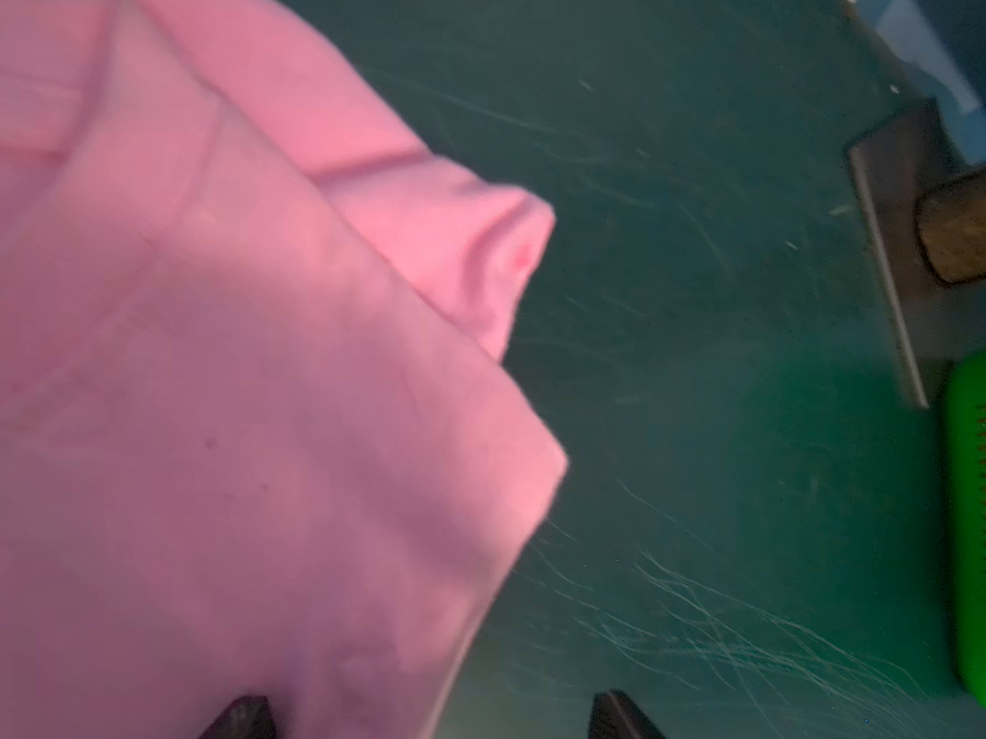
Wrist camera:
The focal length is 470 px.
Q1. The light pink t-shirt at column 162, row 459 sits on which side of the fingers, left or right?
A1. Left.

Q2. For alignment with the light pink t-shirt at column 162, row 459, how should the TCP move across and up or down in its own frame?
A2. 2.0 inches to the left, 1.6 inches up.

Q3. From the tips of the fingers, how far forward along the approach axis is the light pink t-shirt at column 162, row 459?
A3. 0.5 inches.

